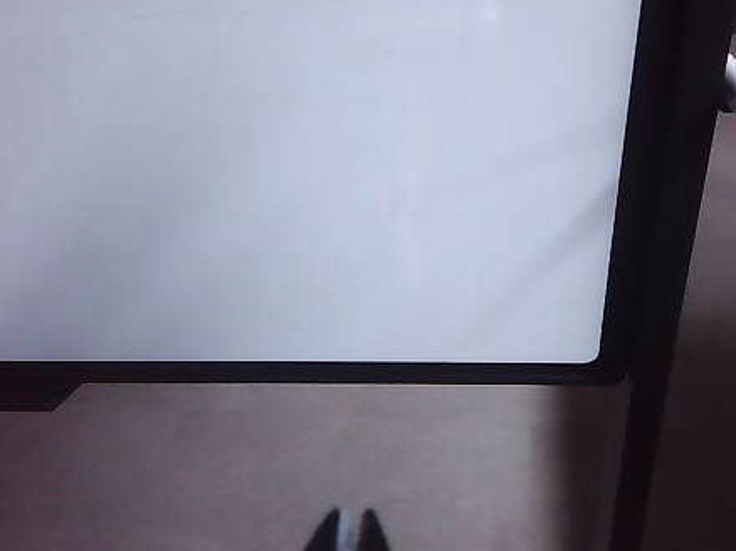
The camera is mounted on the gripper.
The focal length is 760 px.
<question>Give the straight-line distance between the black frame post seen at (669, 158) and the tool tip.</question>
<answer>I'd put it at 31 centimeters.</answer>
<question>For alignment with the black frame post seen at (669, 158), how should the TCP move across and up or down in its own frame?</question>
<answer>Go 12 centimeters to the right and 8 centimeters down.</answer>
